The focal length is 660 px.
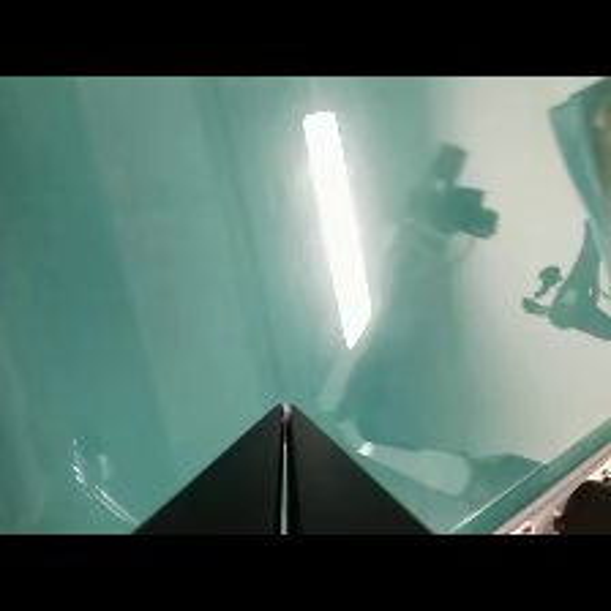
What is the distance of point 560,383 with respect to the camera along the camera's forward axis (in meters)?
0.705

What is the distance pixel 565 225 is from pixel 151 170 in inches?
18.02

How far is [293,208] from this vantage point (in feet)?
1.588

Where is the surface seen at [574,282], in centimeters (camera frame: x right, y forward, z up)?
(30.8, 69.8, 3.6)

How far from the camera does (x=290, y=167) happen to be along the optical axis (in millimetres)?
478

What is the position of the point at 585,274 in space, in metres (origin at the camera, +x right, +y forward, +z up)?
(0.324, 0.708, 0.046)

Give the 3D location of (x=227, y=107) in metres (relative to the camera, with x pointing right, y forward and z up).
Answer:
(-0.039, 0.444, 0.142)

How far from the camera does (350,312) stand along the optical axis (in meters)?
0.526

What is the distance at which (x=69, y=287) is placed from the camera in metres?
0.397

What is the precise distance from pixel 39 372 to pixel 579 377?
58.0cm

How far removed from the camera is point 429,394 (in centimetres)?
58.9

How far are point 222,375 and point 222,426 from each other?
0.038 m

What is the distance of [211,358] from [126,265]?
89 mm

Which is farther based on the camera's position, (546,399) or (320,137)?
(546,399)

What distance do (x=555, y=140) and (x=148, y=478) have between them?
506 mm

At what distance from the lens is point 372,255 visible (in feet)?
1.748

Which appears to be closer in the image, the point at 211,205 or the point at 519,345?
the point at 211,205

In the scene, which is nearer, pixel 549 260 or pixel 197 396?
pixel 197 396

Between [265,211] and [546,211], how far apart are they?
33.5 centimetres

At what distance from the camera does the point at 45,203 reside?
1.259ft

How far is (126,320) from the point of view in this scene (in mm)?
420
